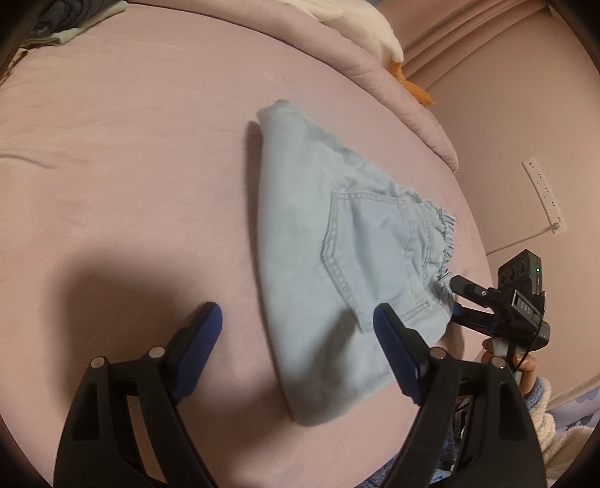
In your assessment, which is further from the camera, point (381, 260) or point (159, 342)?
point (381, 260)

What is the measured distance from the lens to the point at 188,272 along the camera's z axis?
104mm

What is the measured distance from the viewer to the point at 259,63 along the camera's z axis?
239 mm

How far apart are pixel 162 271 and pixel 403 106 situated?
68.2cm

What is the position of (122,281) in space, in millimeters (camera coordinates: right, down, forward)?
(-83, 17, 81)

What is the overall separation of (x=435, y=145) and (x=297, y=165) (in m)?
0.758

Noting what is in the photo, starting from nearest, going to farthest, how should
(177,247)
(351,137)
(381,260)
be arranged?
(177,247), (381,260), (351,137)

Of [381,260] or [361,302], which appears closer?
[361,302]

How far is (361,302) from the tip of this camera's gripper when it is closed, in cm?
3.9

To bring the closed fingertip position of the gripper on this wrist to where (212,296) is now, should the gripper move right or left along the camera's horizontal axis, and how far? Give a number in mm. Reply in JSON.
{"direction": "left", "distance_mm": 45}

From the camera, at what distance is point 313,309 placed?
0.404 ft

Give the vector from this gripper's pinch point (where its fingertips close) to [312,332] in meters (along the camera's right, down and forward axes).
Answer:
(0.006, 0.013, -0.012)

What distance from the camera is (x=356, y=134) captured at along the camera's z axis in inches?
11.83

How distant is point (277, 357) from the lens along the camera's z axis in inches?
4.35

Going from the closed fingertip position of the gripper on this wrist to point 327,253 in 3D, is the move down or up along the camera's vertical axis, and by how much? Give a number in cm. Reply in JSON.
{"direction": "up", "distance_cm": 2.9}

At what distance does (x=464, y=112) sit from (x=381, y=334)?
1.532 m

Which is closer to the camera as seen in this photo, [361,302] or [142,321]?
[142,321]

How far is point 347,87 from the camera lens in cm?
39.8

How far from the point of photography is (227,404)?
0.087 m

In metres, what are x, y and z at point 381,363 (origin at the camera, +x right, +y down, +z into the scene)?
(0.053, 0.079, 0.131)

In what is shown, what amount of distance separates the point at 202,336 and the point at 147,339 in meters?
0.029

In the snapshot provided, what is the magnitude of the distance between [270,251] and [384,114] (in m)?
0.504

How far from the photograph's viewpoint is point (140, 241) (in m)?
0.093

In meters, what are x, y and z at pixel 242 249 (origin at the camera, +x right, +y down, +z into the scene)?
(-0.034, 0.004, 0.127)

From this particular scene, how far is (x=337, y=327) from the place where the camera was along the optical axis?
0.126 meters

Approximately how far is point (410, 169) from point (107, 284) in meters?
0.455

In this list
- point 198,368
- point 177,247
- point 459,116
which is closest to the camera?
point 198,368
